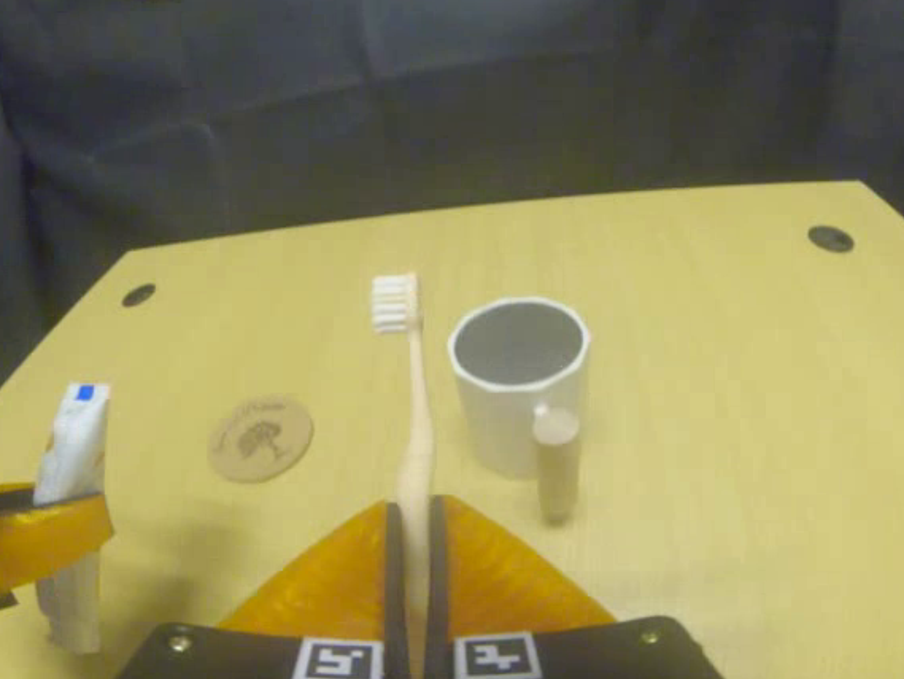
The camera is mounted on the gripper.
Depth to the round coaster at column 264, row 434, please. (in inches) Roughly 14.6 inches
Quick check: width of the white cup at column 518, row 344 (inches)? Roughly 2.5 inches
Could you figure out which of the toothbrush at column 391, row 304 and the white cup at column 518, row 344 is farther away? The white cup
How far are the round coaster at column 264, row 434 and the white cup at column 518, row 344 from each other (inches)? Roughly 8.2 inches
